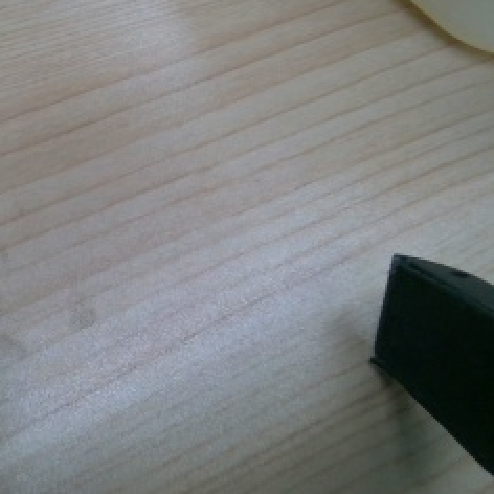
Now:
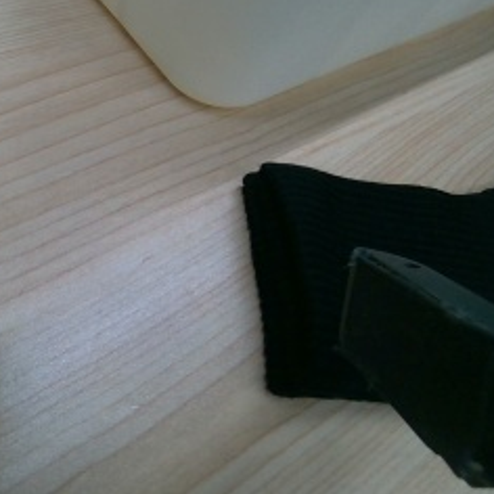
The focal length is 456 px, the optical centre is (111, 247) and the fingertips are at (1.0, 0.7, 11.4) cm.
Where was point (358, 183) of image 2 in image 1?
out of view
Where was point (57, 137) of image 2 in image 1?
[304, 95]
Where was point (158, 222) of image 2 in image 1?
[451, 204]
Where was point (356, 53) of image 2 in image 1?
out of view
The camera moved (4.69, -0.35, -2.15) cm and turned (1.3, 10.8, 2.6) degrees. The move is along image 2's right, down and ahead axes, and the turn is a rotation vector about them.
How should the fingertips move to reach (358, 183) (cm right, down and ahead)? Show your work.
Match in image 1: out of view, so can't triangulate
Depth ≈ 15.4 cm
Right of the camera = (x − centre x) × depth ÷ focal length = (358 − 111) × 15.4 ÷ 456 = 8.3 cm
Down from the camera = (y − centre y) × depth ÷ focal length = (183 − 247) × 15.4 ÷ 456 = -2.2 cm
From the fingertips = (right, down, depth) − fingertips = (8.3, -2.2, 15.4) − (1.0, 0.7, 11.4) = (7.3, -2.9, 4.0) cm
Would the fingertips close on that exact spot? no
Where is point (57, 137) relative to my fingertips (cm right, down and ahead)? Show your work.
Match in image 1: (304, 95)
Lens distortion: small
Without the rotation = (304, 95) rotated by (-1.3, -10.8, -2.6) degrees = (202, 108)
Shift in x = 202 − 57 = 145 px
Pixels from centre = 202 − 111 = 91 px
Depth = (focal length × move right − pixels from centre × move ahead) ÷ shift = (456 × 4.69 − 91 × (-2.15)) ÷ 145 = (2138.64 − (-195.65)) ÷ 145 = 2334.29 ÷ 145 = 16.1 cm
Right of the camera = (x − centre x) × depth ÷ focal length = (57 − 111) × 16.1 ÷ 456 = -1.9 cm
Down from the camera = (y − centre y) × depth ÷ focal length = (137 − 247) × 16.1 ÷ 456 = -3.9 cm
From the fingertips = (right, down, depth) − fingertips = (-1.9, -3.9, 16.1) − (1.0, 0.7, 11.4) = (-2.9, -4.6, 4.7) cm
Would the fingertips close on that exact spot? no
